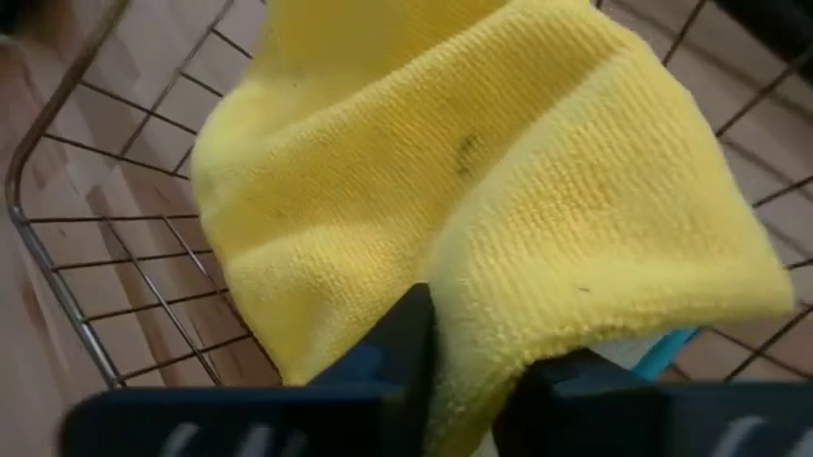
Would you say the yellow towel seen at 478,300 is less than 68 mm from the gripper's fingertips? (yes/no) Yes
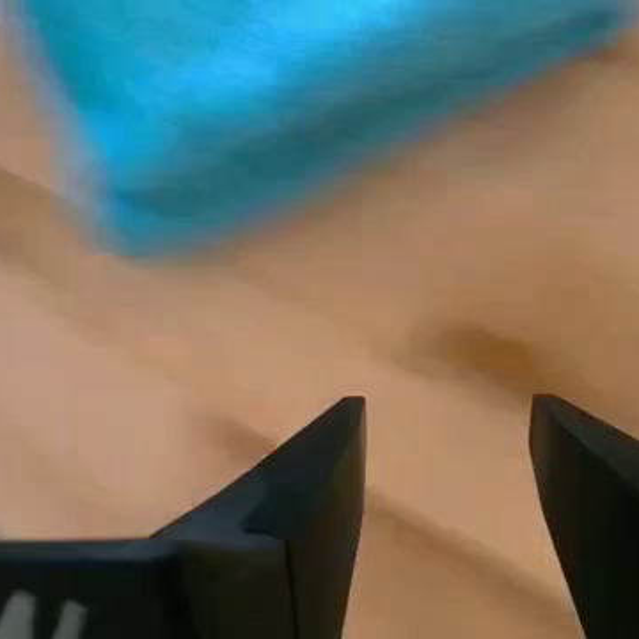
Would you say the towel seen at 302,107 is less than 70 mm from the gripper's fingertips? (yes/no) No
